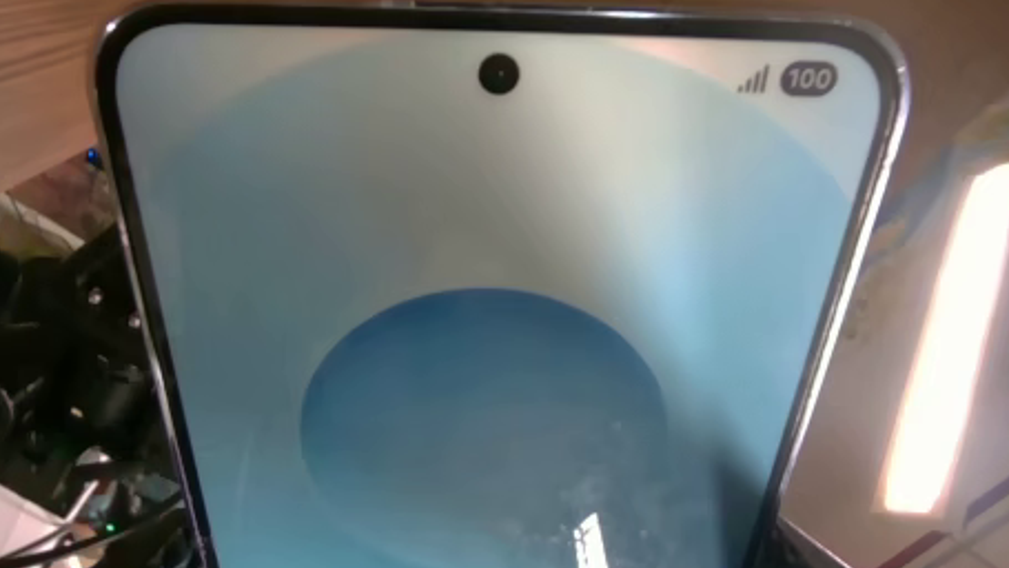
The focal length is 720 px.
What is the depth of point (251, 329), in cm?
7.4
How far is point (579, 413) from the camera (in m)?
0.078
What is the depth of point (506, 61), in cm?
6.1
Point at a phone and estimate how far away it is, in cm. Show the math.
Pixel: (495, 216)
Opposite edges: (149, 343), (830, 343)
Size in pixels = 830 - 149 = 681 px
Real size ≈ 7.0 cm
Depth = focal length · real size / size in pixels = 720 · 7.0 / 681 = 7.4 cm
